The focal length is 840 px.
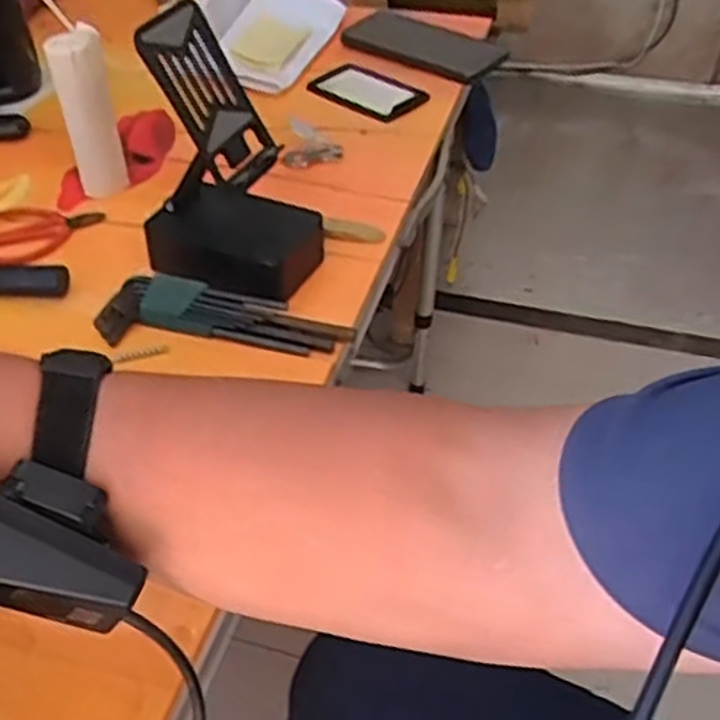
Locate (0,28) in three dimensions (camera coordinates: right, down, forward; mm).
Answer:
(-352, -316, 846)

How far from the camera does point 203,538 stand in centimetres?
29.0

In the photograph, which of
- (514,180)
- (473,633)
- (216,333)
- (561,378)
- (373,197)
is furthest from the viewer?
(514,180)

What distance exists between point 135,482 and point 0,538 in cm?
5.0

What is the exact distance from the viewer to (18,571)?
0.857 ft

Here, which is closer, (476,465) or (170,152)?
(476,465)

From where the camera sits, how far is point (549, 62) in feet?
6.505

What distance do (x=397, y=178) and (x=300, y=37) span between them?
0.740 feet

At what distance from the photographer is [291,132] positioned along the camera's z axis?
0.769 meters

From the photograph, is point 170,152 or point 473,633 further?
point 170,152

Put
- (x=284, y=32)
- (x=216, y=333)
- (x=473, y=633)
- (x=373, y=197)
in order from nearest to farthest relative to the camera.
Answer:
(x=473, y=633), (x=216, y=333), (x=373, y=197), (x=284, y=32)

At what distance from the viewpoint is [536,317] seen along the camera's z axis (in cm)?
143.6

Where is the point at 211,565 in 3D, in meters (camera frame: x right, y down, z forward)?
(-0.054, 0.075, 0.293)

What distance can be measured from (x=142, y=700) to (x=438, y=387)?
3.365 ft

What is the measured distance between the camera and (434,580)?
284 mm

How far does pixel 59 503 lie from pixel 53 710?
0.156 m

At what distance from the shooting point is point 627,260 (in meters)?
1.481

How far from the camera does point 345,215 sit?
70.7 cm

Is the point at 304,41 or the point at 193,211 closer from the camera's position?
the point at 193,211

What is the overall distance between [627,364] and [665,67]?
891 mm

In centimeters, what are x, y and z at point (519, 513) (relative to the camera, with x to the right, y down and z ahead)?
(5.2, 5.2, 27.7)

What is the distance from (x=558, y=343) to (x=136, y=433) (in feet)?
3.870

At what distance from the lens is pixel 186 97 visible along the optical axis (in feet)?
1.886
